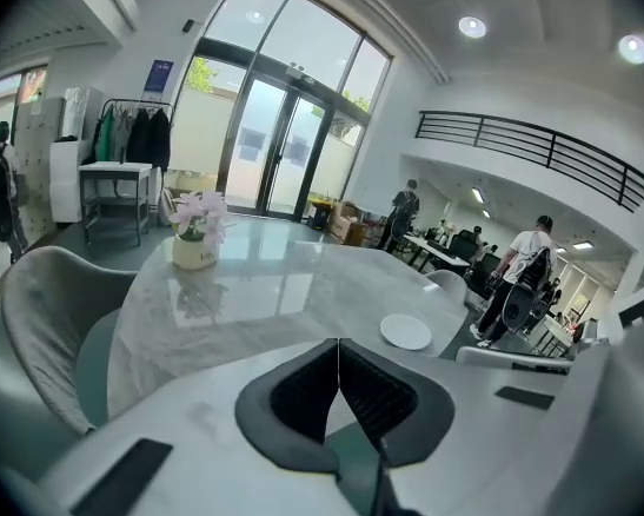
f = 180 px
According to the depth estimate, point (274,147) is 2.74m from the camera.
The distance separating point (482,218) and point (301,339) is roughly 7.56m.
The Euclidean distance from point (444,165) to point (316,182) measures 2.95m.
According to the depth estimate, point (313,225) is 3.62m from the camera.
